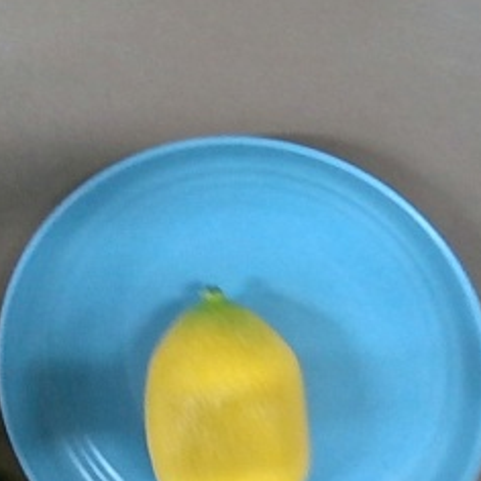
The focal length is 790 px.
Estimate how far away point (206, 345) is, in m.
0.285
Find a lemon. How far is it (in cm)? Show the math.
Location: (227, 416)
Edges: (145, 411), (306, 411)
Size in pixels = 306 − 145 = 161 px
True size ≈ 5.9 cm
Distance from the camera = focal length × true size ÷ size in pixels = 790 × 5.9 ÷ 161 = 29.0 cm
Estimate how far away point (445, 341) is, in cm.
30.7
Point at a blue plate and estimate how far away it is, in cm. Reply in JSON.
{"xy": [394, 314], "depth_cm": 31.2}
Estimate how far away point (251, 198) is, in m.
0.307
